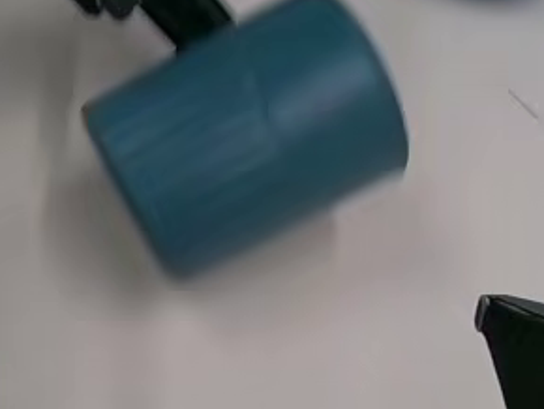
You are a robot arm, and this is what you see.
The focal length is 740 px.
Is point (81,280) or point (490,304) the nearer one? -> point (490,304)
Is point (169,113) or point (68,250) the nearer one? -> point (169,113)
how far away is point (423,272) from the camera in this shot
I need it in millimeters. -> 303
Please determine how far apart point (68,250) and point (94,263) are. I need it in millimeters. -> 12
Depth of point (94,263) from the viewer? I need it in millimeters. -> 282
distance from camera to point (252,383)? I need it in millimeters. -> 263
